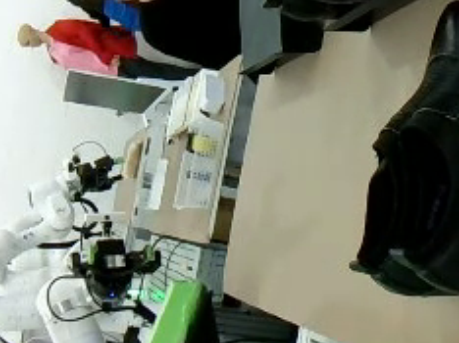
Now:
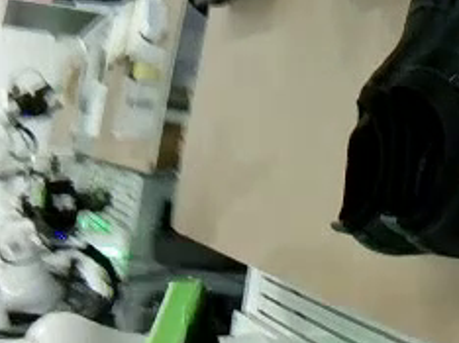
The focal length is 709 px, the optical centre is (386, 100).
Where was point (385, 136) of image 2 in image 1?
[398, 178]
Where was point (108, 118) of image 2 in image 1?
[169, 191]
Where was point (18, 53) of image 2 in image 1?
[80, 128]
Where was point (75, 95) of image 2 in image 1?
[137, 169]
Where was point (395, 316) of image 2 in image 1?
out of view
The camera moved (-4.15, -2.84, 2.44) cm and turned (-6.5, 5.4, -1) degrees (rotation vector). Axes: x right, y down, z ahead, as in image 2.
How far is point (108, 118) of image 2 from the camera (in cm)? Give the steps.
Match in image 1: (169, 191)
Lens distortion: too large to triangulate
Estimated depth ~ 249.8 cm
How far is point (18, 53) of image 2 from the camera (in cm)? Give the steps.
Match in image 1: (80, 128)
Lens distortion: too large to triangulate
Estimated depth ~ 458.6 cm
